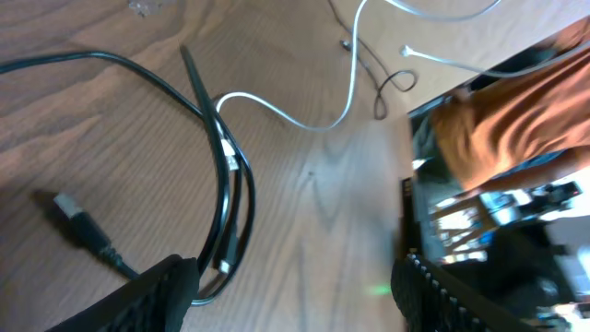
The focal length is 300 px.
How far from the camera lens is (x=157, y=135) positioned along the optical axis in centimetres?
20.7

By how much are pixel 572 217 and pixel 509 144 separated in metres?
0.87

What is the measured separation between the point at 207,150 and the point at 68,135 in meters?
0.09

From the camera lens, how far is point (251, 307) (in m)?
0.21

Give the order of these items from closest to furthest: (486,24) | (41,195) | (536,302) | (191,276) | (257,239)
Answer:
(191,276)
(41,195)
(257,239)
(536,302)
(486,24)

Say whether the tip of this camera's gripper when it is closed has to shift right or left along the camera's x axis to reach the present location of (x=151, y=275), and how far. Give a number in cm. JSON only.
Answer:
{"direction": "left", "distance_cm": 3.7}

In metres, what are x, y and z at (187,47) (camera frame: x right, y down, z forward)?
(-0.097, -0.106, 0.265)

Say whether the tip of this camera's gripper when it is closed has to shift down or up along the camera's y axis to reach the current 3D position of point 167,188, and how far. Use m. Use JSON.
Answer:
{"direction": "up", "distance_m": 0.019}

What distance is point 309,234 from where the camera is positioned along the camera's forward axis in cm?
28.8

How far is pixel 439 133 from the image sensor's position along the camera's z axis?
1.15 metres

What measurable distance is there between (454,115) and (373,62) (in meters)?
0.56

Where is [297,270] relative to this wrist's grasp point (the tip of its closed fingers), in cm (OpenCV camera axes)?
(0.1, 5.5, 16.1)

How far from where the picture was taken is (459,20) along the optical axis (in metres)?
0.67

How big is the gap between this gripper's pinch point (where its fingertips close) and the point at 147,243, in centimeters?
11.7

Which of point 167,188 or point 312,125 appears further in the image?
point 312,125

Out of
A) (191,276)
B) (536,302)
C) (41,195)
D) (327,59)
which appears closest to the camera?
(191,276)

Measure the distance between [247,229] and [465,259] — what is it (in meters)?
0.31

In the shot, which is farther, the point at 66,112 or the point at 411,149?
the point at 411,149

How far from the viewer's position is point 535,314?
12.53 inches

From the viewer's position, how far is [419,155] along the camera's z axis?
1234 mm

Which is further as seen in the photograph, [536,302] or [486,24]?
[486,24]

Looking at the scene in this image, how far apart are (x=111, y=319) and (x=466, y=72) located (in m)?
0.86

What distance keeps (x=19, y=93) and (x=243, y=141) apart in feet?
0.50

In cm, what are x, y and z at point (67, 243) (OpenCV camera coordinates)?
(-11.2, 3.8, 14.5)

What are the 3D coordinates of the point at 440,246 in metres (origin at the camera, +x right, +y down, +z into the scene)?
(0.221, 0.124, 0.459)

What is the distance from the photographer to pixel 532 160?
1138 millimetres

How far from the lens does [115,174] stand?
0.576ft
